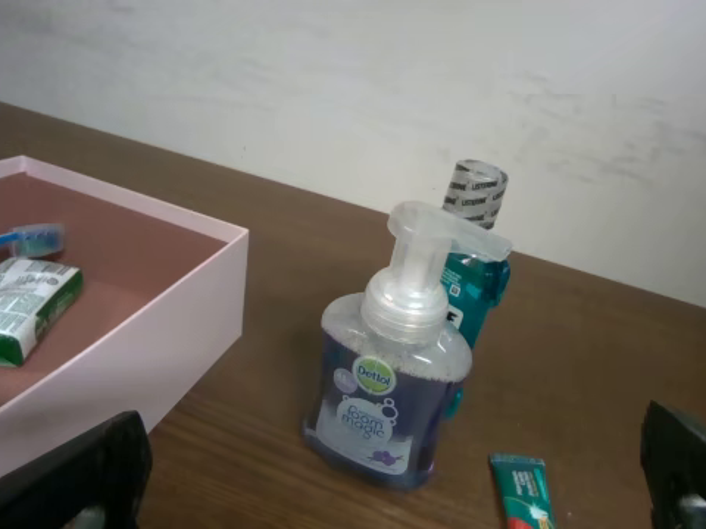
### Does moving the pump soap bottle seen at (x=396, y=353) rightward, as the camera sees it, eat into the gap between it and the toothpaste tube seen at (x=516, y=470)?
yes

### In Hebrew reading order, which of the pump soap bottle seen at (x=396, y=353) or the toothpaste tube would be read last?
the pump soap bottle

